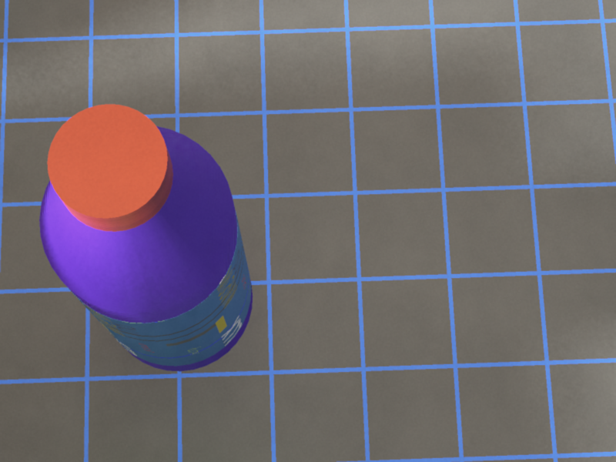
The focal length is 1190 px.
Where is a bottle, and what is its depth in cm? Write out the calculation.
Location: (146, 237)
Endpoints: (79, 300), (220, 168)
Size in the image = √((220 - 79)² + (300 - 168)²) = 193 px
Physical size ≈ 5.6 cm
Depth = focal length × physical size / size in the image = 1190 × 5.6 / 193 = 34.5 cm
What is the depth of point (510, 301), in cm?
46.4
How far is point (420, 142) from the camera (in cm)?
48.0
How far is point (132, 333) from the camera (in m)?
0.38
